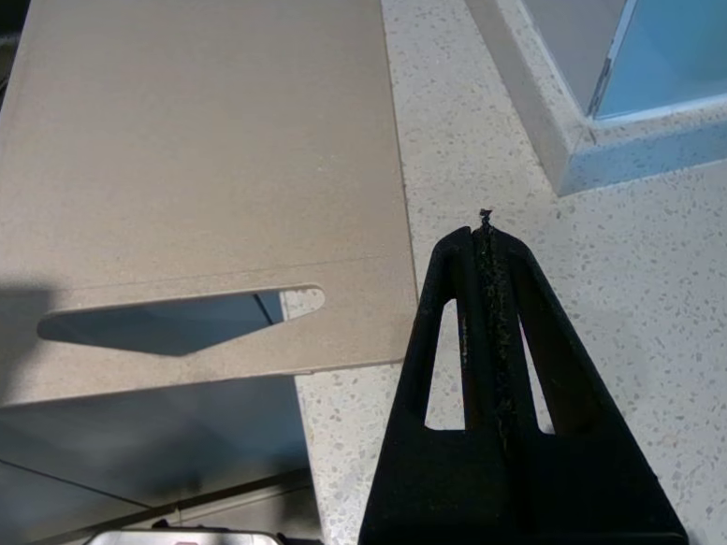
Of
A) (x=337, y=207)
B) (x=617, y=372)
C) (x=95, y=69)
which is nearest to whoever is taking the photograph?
(x=617, y=372)

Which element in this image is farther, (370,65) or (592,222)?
(370,65)

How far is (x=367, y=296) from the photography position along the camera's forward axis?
1.043 feet

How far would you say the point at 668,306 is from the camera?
301 mm

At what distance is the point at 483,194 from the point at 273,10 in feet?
0.677

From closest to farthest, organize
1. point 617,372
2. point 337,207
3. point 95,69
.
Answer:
point 617,372 → point 337,207 → point 95,69

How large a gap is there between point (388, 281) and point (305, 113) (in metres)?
0.129

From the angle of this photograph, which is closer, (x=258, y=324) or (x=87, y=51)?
(x=258, y=324)

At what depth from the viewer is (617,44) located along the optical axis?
26.0 cm

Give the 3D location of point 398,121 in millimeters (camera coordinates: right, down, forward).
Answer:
(22, -94, 372)

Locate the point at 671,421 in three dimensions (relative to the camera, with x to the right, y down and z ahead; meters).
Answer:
(0.149, 0.072, 0.275)

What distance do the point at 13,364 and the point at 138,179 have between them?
0.121 meters

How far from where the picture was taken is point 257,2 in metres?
0.427

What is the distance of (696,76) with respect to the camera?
288 mm

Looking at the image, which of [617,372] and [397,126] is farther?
[397,126]

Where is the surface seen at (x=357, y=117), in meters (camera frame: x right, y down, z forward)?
(-0.003, -0.097, 0.372)

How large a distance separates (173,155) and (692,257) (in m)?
0.308

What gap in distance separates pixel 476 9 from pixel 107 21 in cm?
25.6

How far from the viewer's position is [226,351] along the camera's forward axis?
317 millimetres

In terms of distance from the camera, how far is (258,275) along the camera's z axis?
0.329 meters

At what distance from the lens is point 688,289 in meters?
0.304

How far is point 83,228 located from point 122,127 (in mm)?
73

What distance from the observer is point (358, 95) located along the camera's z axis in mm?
380
